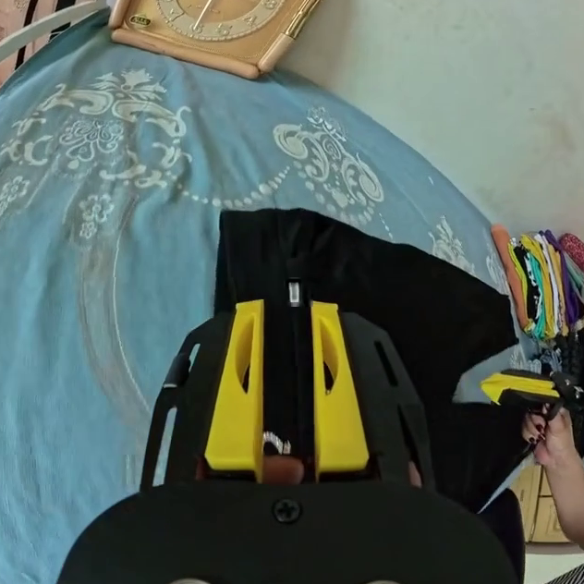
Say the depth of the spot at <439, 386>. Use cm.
It's roughly 34.2 centimetres from the lens.
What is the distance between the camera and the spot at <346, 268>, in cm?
It's about 31.9 centimetres away.
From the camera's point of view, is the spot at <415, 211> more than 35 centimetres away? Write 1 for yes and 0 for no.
1
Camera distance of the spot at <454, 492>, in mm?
Roughly 283 millimetres from the viewpoint.
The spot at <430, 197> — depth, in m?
It's about 0.602 metres away.
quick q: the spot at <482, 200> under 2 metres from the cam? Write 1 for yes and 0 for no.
1
